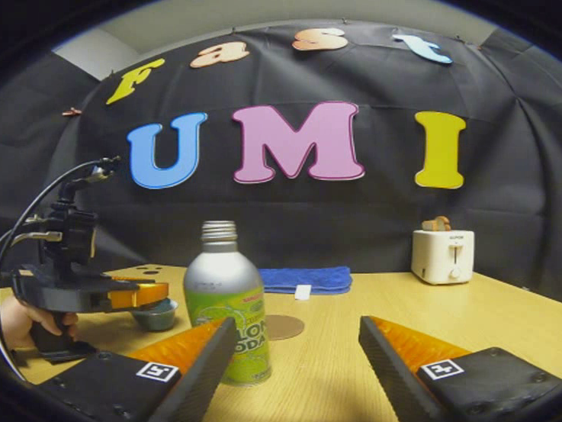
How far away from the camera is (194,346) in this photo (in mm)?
101

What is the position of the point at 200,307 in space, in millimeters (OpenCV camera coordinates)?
(-63, 83, 165)

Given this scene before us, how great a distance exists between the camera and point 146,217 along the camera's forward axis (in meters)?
0.71

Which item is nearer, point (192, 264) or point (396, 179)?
point (192, 264)

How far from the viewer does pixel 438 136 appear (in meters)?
0.57

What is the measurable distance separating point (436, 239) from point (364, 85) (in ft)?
1.78

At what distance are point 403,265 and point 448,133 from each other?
1.578 feet

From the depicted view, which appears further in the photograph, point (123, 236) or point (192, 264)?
point (123, 236)

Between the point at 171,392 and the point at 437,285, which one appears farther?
the point at 437,285

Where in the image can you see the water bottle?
[227, 304]

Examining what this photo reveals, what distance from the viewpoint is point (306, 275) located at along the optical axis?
62.2 centimetres

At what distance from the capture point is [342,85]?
63.3 cm

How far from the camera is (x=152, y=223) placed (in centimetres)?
72.1

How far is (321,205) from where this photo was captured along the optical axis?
2.207 ft

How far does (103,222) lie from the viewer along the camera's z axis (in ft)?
2.20

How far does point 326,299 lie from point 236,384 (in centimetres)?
32.5

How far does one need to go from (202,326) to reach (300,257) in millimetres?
582

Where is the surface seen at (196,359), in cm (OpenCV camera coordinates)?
(-4.1, 7.6, 8.7)
